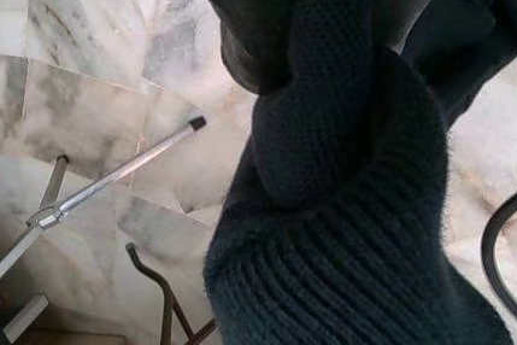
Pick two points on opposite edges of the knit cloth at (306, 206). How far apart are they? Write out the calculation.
Real size ≈ 3.2 cm
Edges: (214, 236), (446, 163)
Size in the image = √((446 − 214)² + (236 − 163)²) = 243 px
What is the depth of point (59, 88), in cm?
113.8
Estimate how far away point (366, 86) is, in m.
0.06
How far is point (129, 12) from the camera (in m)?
0.99
